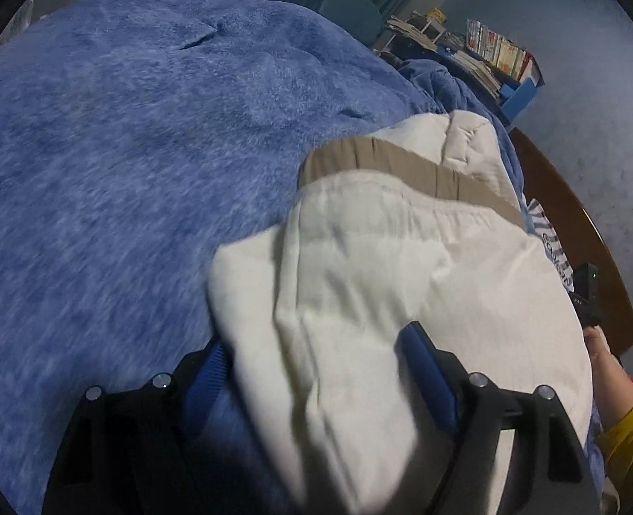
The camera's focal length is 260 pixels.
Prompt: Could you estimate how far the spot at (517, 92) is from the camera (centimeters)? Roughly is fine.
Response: 90 centimeters

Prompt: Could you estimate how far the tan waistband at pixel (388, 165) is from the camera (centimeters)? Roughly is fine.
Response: 13 centimeters

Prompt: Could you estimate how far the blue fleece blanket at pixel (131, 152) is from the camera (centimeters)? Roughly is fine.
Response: 10 centimeters

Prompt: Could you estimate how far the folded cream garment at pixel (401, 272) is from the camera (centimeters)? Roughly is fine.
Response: 11 centimeters

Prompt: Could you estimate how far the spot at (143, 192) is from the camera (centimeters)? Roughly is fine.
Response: 10 centimeters

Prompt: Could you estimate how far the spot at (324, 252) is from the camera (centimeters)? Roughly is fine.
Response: 11 centimeters

